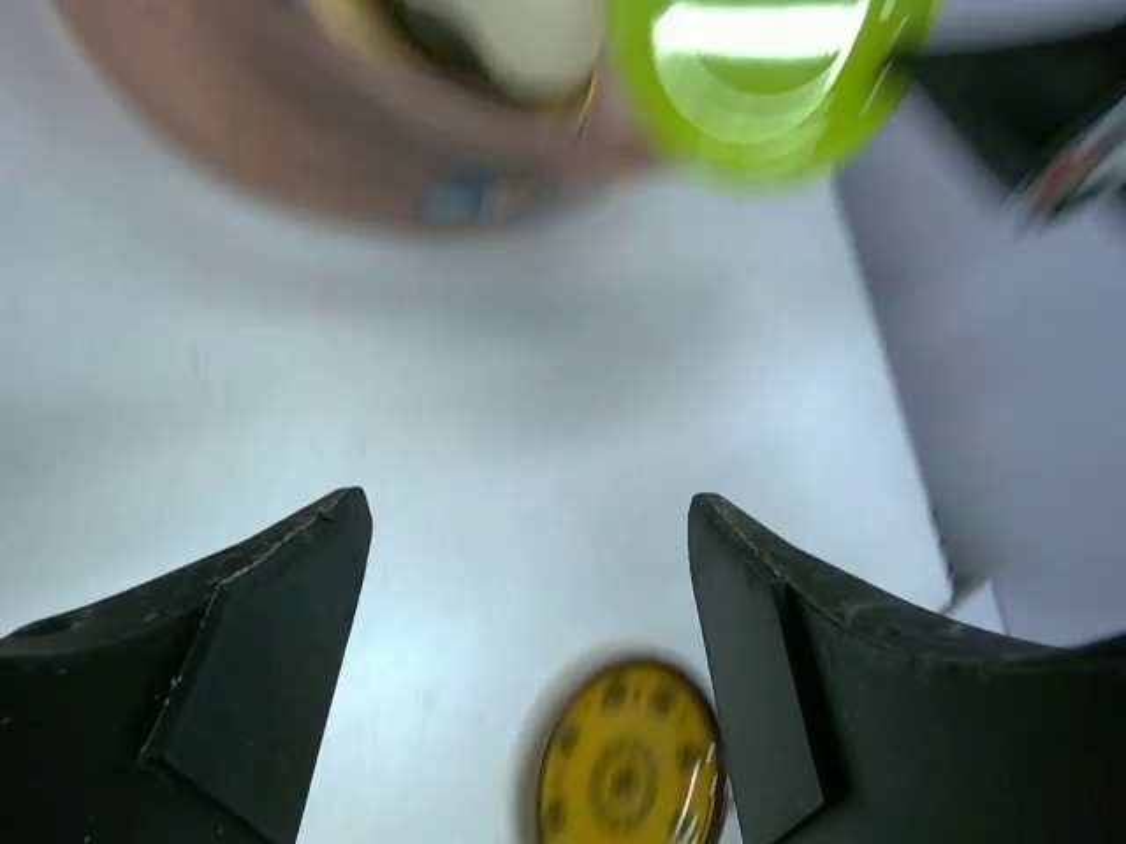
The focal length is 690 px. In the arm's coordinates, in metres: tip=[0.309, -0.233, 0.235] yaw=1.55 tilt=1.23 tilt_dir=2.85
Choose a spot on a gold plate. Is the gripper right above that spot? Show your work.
Gold plate: at (630, 772)
Spot straight below the gripper: (256, 559)
Offset right in the picture: about 0.230 m
Offset up in the picture: about -0.119 m
Picture right, in the arm's axes = (cos(yaw), sin(yaw)) = (cos(1.55), sin(1.55)) = (0.021, 1.000)
Picture up, in the arm's axes = (-sin(yaw), cos(yaw)) = (-1.000, 0.021)
Move = offset right * picture right + offset up * picture up = 0.230 * (0.021, 1.000) + (-0.119) * (-1.000, 0.021) = (0.124, 0.228) m
Goal = tip + move = (0.309, -0.233) + (0.124, 0.228) = (0.433, -0.005) m
Distance to move = sqrt(0.124^2 + 0.228^2) = 0.260 m
Lined up (within 0.02 m)? 0.260 >= 0.02, so no
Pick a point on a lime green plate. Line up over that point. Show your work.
Lime green plate: at (757, 88)
Spot straight below the gripper: (256, 559)
Offset right in the picture: about 0.121 m
Offset up in the picture: about 0.182 m
Picture right, in the arm's axes = (cos(yaw), sin(yaw)) = (cos(1.55), sin(1.55)) = (0.021, 1.000)
Picture up, in the arm's axes = (-sin(yaw), cos(yaw)) = (-1.000, 0.021)
Move = offset right * picture right + offset up * picture up = 0.121 * (0.021, 1.000) + 0.182 * (-1.000, 0.021) = (-0.179, 0.125) m
Goal = tip + move = (0.309, -0.233) + (-0.179, 0.125) = (0.130, -0.108) m
Distance to move = sqrt((-0.179)^2 + 0.125^2) = 0.218 m
Lined up before moving (within 0.02 m)? 0.218 >= 0.02, so no
